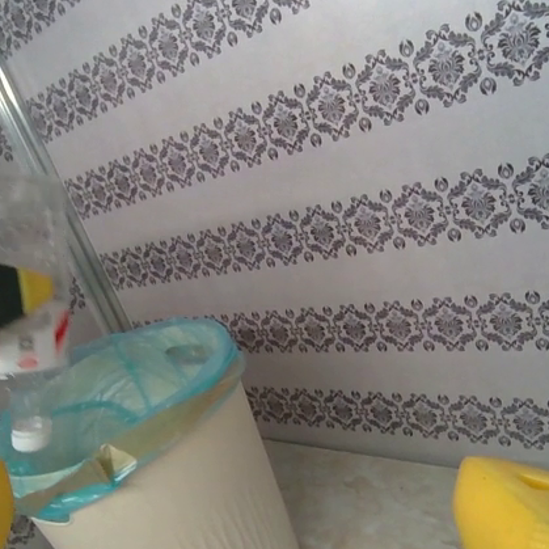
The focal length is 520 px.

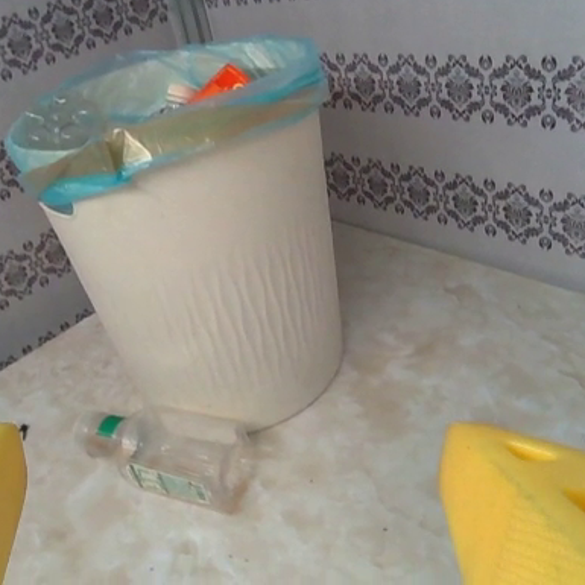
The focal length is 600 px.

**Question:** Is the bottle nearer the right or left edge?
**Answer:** left

